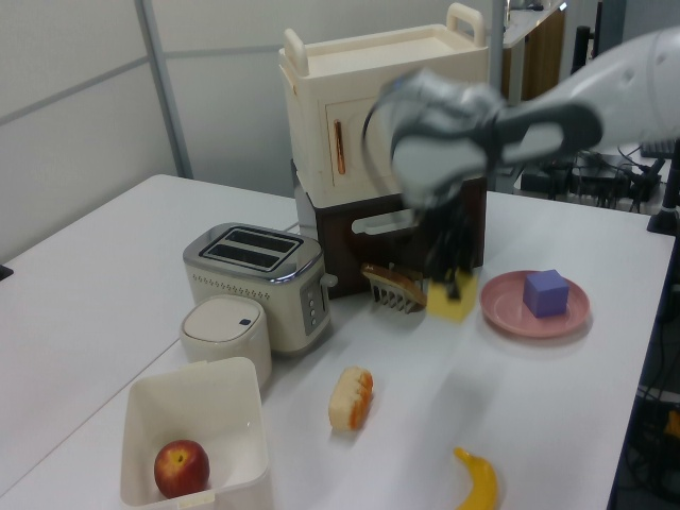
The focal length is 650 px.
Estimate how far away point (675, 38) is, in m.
0.61
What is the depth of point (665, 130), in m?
0.64
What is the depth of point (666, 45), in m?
0.61
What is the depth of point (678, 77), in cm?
60.2
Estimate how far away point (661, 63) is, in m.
0.61
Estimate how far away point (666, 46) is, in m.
0.61
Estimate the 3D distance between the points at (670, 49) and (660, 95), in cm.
4.2
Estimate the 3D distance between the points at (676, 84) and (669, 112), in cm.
2.7
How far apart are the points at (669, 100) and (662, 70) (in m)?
0.03
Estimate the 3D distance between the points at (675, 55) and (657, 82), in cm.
2.7
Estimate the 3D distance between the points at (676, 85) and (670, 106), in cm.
2.1
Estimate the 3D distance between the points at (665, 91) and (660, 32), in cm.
6.9
